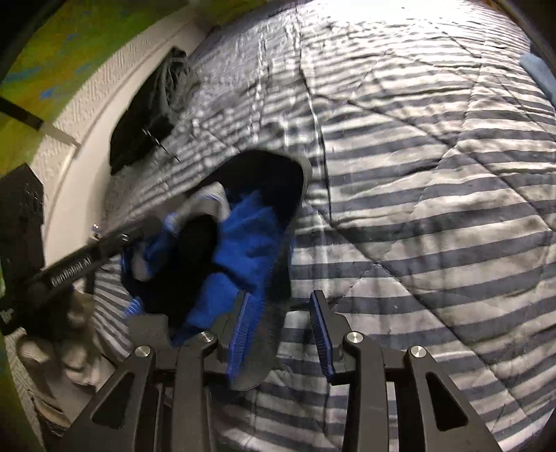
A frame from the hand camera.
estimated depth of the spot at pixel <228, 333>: 8cm.
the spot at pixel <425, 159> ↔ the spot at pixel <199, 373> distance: 17cm.
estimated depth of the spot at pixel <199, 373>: 6cm.
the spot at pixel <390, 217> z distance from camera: 12cm.
